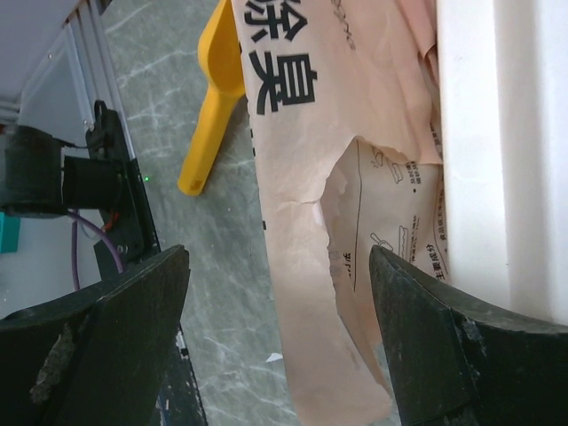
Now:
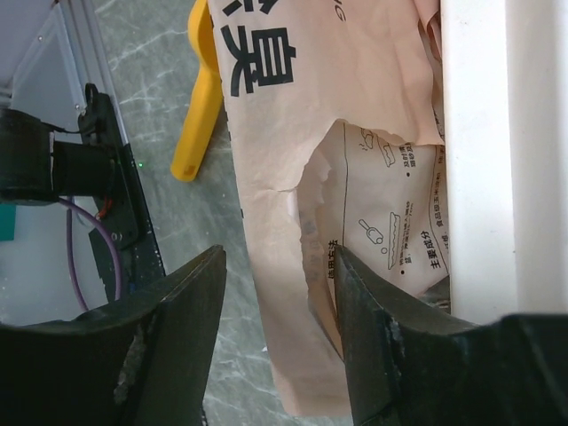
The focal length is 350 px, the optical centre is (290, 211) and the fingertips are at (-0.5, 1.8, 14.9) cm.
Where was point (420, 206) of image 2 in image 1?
[425, 220]
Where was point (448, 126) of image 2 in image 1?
[446, 148]
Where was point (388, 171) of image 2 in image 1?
[396, 187]
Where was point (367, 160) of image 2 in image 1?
[378, 176]
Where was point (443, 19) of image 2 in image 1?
[440, 54]
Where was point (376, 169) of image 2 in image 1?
[386, 185]
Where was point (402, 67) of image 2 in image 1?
[404, 93]
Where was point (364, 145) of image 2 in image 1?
[375, 163]
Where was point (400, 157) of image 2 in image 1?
[407, 174]
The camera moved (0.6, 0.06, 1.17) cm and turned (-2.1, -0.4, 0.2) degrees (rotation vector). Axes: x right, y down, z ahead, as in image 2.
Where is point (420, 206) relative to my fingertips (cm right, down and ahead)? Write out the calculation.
Same point in image 1: (425, 220)
Lens distortion: small
Without the rotation = (425, 220) rotated by (2.1, 0.4, -0.2) degrees = (428, 207)
Shift in x = 428 - 420 = 8 px, too small to triangulate
Depth by eye ~ 15.1 cm
Right of the camera = (x - centre x) * depth / focal length = (420 - 290) * 15.1 / 350 = 5.6 cm
Down from the camera = (y - centre y) * depth / focal length = (206 - 211) * 15.1 / 350 = -0.2 cm
From the fingertips = (right, down, depth) - fingertips = (5.6, -0.2, 15.1) - (-0.5, 1.8, 14.9) = (6.1, -2.0, 0.2) cm
Between the fingers? no
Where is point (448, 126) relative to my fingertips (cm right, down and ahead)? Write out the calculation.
Same point in image 1: (446, 148)
Lens distortion: small
Without the rotation = (446, 148) rotated by (2.1, 0.4, -0.2) degrees = (450, 134)
Shift in y = 134 - 126 = 8 px, too small to triangulate
Depth by eye ~ 13.1 cm
Right of the camera = (x - centre x) * depth / focal length = (448 - 290) * 13.1 / 350 = 5.9 cm
Down from the camera = (y - centre y) * depth / focal length = (126 - 211) * 13.1 / 350 = -3.2 cm
From the fingertips = (right, down, depth) - fingertips = (5.9, -3.2, 13.1) - (-0.5, 1.8, 14.9) = (6.4, -5.0, -1.8) cm
Between the fingers? no
